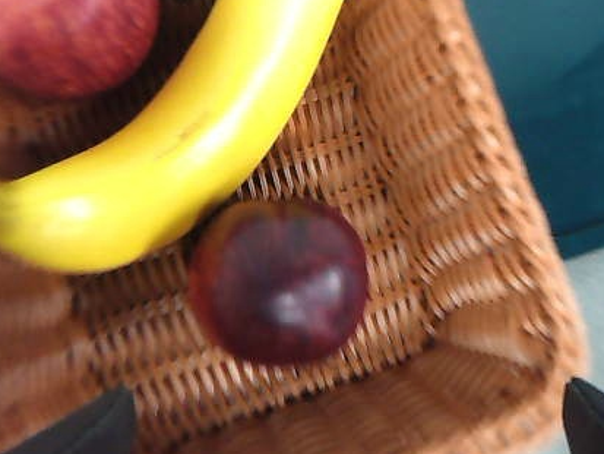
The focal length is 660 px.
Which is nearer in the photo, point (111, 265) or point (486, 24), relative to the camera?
point (111, 265)

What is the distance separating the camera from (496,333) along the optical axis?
9.31 inches

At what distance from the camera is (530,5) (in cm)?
30.9

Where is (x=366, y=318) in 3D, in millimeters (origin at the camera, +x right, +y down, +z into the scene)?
(26, 37, 263)

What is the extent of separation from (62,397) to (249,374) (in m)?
0.065

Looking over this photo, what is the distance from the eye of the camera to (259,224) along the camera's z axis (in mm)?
210

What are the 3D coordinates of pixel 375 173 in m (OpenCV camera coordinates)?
(0.031, -0.022, 0.276)

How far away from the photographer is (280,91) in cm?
23.7

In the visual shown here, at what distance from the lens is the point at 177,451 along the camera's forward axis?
0.246 m

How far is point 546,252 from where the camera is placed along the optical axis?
0.222 metres

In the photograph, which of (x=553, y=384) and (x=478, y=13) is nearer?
(x=553, y=384)

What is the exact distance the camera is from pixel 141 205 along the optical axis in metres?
0.218

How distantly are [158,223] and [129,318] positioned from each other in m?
0.049

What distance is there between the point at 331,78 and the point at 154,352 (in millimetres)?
133

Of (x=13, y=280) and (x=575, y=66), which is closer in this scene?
(x=13, y=280)

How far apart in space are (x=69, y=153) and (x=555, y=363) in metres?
0.194

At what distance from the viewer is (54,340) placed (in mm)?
238

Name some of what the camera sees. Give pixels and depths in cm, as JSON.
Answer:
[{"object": "banana", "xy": [189, 107], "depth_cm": 23.2}, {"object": "plum", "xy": [278, 280], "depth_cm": 20.4}, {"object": "wicker basket", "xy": [486, 196], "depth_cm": 23.2}]
